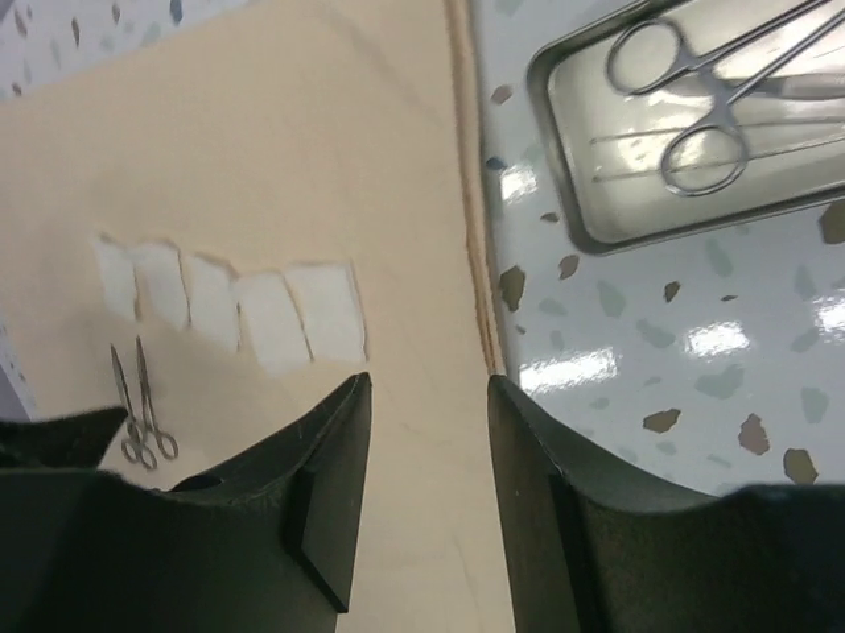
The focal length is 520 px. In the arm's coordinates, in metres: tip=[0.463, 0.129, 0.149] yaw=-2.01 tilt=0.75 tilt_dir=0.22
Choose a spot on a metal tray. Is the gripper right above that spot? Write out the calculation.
Metal tray: at (556, 128)
Where the gripper would land: (562, 290)
Error right in the image ≈ -0.006 m
Error up in the image ≈ 0.076 m
Image right, in the arm's axes = (cos(yaw), sin(yaw)) = (cos(-2.01), sin(-2.01)) = (-0.425, -0.905)
Image up, in the arm's axes = (-sin(yaw), cos(yaw)) = (0.905, -0.425)
Move = error right × image right + error up × image up = -0.006 × (-0.425, -0.905) + 0.076 × (0.905, -0.425) = (0.071, -0.027) m
Goal = tip + move = (0.463, 0.129) + (0.071, -0.027) = (0.534, 0.102) m
Length of the move = √(0.071² + (-0.027)²) = 0.076 m
Lined up (within 0.02 m)? 0.076 ≥ 0.02, so no
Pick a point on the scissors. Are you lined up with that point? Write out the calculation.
Scissors: at (726, 92)
Where the gripper would land: (562, 290)
Error right in the image ≈ 0.061 m
Error up in the image ≈ 0.088 m
Image right, in the arm's axes = (cos(yaw), sin(yaw)) = (cos(-2.01), sin(-2.01)) = (-0.425, -0.905)
Image up, in the arm's axes = (-sin(yaw), cos(yaw)) = (0.905, -0.425)
Move = error right × image right + error up × image up = 0.061 × (-0.425, -0.905) + 0.088 × (0.905, -0.425) = (0.054, -0.093) m
Goal = tip + move = (0.463, 0.129) + (0.054, -0.093) = (0.517, 0.036) m
Length of the move = √(0.054² + (-0.093)²) = 0.108 m
Lined up (within 0.02 m)? 0.108 ≥ 0.02, so no
